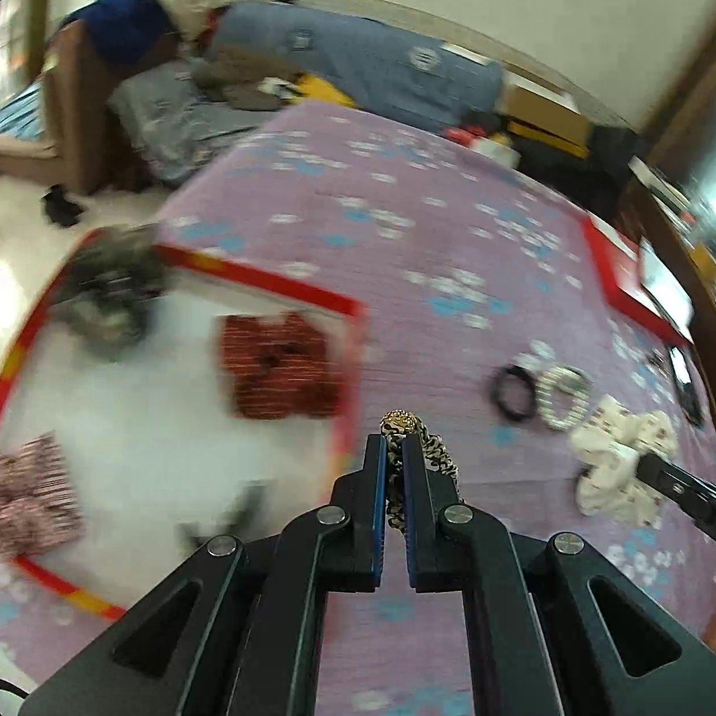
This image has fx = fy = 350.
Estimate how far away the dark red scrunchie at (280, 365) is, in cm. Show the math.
Real size ~ 7.1 cm
Opposite edges: (275, 316), (282, 419)
Apparent size = sqrt((282 - 275)**2 + (419 - 316)**2) = 103 px
Depth = focal length * real size / apparent size = 350 * 7.1 / 103 = 24.1 cm
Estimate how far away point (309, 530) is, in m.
0.07
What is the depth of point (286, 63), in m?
1.13
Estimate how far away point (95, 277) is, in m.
0.18
